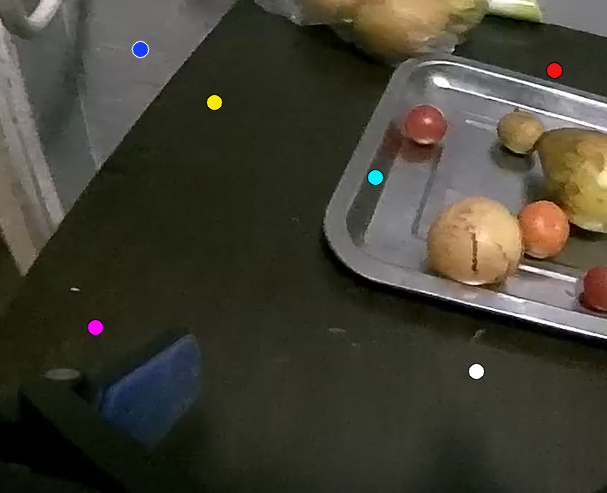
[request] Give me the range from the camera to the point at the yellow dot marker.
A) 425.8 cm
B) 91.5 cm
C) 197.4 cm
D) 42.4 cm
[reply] D
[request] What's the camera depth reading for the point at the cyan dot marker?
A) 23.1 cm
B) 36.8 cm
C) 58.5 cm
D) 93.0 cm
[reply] B
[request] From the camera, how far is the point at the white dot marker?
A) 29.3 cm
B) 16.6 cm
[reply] A
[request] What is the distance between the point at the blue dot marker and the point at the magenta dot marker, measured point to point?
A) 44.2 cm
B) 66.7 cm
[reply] A
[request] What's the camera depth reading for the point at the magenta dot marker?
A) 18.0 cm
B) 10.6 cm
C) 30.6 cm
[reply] C
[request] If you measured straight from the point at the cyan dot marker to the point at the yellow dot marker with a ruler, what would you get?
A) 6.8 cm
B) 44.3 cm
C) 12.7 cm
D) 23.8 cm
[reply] C
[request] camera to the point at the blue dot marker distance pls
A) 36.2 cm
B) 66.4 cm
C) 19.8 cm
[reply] B
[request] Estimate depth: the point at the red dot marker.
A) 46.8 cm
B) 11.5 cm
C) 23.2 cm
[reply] A
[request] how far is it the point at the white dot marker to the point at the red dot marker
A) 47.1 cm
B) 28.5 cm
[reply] B
